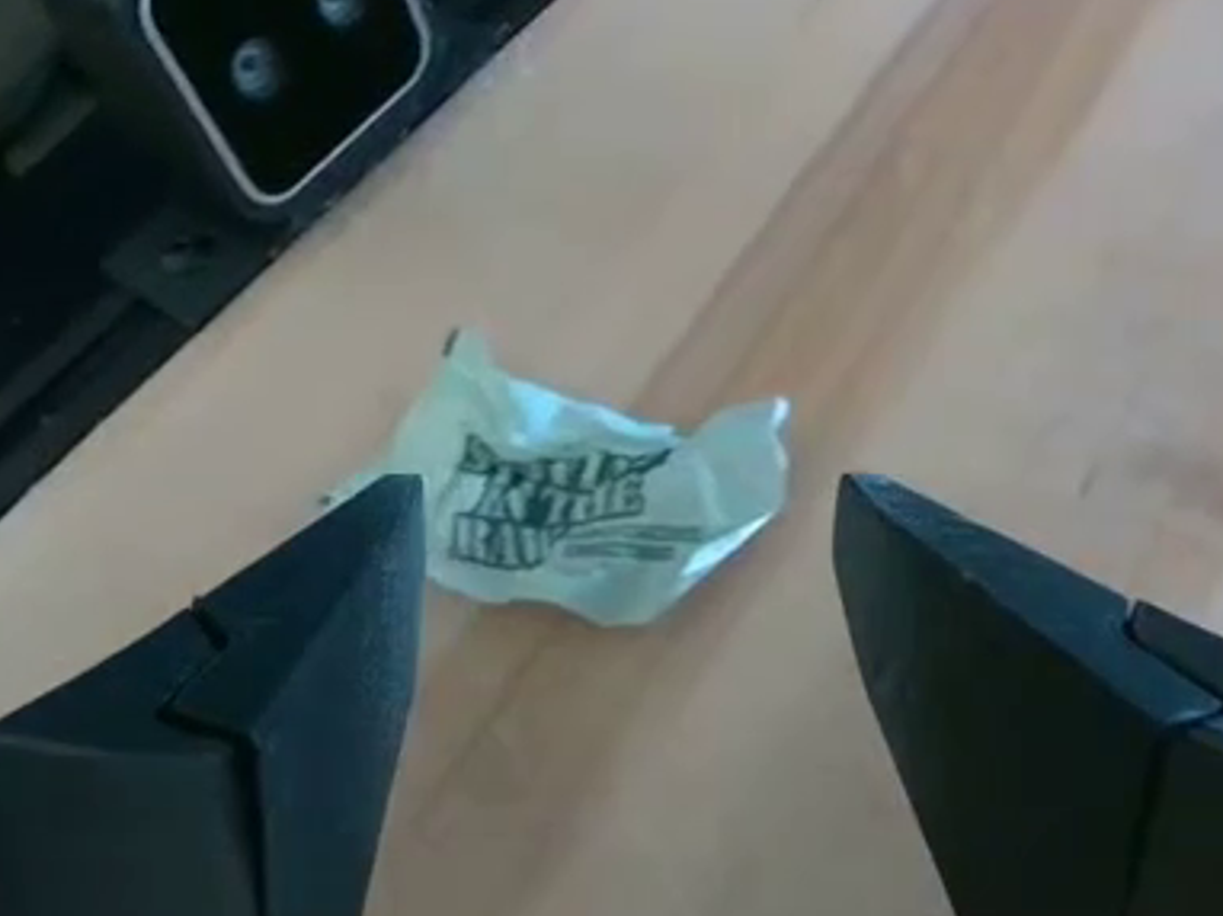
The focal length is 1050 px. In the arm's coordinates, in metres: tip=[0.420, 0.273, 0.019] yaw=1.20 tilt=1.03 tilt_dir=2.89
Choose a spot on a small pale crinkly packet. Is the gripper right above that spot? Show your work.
Small pale crinkly packet: pixel (593, 507)
Going straight down, the gripper lands at: (673, 600)
Error right in the picture ≈ -0.010 m
Error up in the picture ≈ 0.013 m
Picture right, in the arm's axes = (cos(yaw), sin(yaw)) = (cos(1.20), sin(1.20)) = (0.362, 0.932)
Picture up, in the arm's axes = (-sin(yaw), cos(yaw)) = (-0.932, 0.362)
Move = error right * picture right + error up * picture up = -0.010 * (0.362, 0.932) + 0.013 * (-0.932, 0.362) = (-0.016, -0.005) m
Target = tip + move = (0.420, 0.273) + (-0.016, -0.005) = (0.404, 0.268) m
Length of the move = sqrt((-0.016)^2 + (-0.005)^2) = 0.017 m
Lined up (within 0.02 m)? 0.017 < 0.02, so yes
